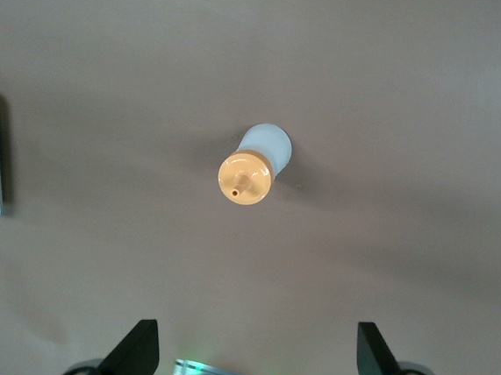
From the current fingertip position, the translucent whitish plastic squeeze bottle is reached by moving 2.0 centimeters left, 7.3 centimeters up and 17.2 centimeters forward.
